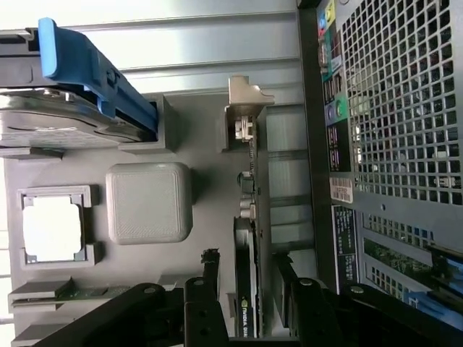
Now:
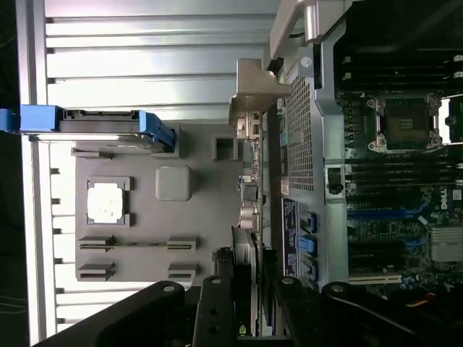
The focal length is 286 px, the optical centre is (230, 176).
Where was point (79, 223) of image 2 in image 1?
[14, 263]
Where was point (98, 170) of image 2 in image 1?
[39, 177]
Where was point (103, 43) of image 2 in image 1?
out of view
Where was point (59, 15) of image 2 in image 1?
out of view
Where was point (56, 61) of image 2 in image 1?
out of view
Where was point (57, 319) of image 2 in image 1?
out of view
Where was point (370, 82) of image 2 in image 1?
out of view
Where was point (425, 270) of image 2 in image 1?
out of view
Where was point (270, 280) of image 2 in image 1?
on the gripper
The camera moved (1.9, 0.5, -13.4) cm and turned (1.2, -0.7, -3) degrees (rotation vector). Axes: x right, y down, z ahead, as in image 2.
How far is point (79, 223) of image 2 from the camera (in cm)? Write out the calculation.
Match in image 1: (14, 263)
Lens distortion: small
Corrected for the turn = (14, 263) rotated by (-1.2, 0.7, 3) degrees = (14, 257)
Shift in x = 14 - 79 = -65 px
Pixels from centre = 14 - 230 = -216 px
Depth = (focal length * move right - pixels from centre * move ahead) / shift = (286 * 1.9 - (-216) * (-13.4)) / (-65) = (543.4 - 2894.4) / (-65) = -2351 / (-65) = 36.2 cm
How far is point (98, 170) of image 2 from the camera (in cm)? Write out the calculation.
Match in image 1: (39, 177)
Lens distortion: small
Corrected for the turn = (39, 177) rotated by (-1.2, 0.7, 3) degrees = (44, 173)
Shift in x = 44 - 98 = -54 px
Pixels from centre = 44 - 230 = -186 px
Depth = (focal length * move right - pixels from centre * move ahead) / shift = (286 * 1.9 - (-186) * (-13.4)) / (-54) = (543.4 - 2492.4) / (-54) = -1949 / (-54) = 36.1 cm
